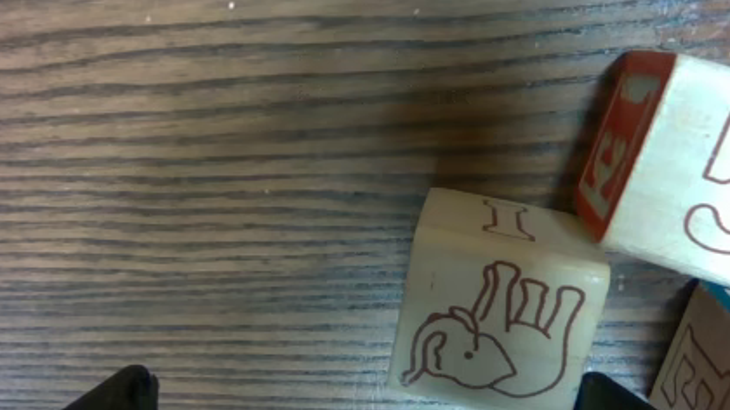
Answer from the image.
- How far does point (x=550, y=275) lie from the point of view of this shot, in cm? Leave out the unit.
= 8.5
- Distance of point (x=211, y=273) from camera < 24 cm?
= Yes
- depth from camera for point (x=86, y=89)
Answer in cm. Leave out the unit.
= 12.5
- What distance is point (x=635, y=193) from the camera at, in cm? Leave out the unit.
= 8.0
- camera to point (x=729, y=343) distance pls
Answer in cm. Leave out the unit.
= 9.3
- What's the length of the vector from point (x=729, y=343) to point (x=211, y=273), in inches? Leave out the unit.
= 4.1
